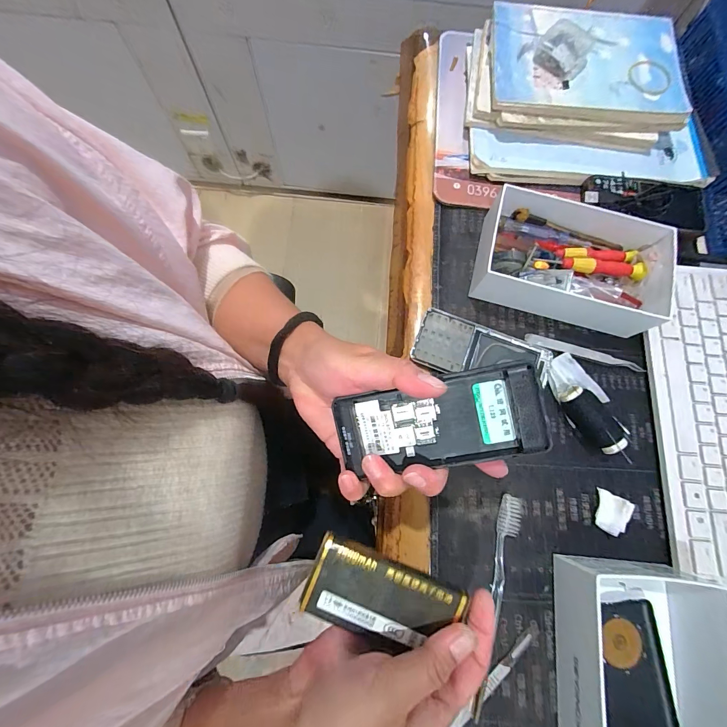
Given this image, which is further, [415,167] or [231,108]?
[231,108]

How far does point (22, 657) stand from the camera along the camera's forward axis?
143 mm

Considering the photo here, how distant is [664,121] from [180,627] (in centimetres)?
60.5

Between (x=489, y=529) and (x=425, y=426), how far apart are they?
0.143 meters

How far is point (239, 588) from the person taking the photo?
252mm

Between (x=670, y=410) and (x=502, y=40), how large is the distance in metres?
0.418

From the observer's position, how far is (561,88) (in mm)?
357

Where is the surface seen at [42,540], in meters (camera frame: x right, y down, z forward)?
(-0.149, 0.082, 0.160)

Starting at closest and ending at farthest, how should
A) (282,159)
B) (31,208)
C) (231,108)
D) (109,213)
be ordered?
(31,208) → (109,213) → (231,108) → (282,159)

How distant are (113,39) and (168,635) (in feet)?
3.918

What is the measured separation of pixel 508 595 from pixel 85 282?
0.374 m

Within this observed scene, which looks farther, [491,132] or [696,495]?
[491,132]

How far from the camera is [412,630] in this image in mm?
215

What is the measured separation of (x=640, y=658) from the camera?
27.8 cm

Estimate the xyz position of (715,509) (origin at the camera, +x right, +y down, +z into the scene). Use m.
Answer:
(0.305, 0.126, 0.299)

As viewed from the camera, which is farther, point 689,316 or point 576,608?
point 689,316

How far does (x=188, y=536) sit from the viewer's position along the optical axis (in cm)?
21.6

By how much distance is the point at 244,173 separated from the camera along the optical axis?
1177mm

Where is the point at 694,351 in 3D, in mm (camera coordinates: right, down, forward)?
(321, -12, 334)

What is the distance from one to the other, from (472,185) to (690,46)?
0.331 metres

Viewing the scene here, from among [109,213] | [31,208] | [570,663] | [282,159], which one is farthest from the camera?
[282,159]

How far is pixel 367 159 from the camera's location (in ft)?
3.571

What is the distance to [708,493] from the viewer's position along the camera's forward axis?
301 millimetres
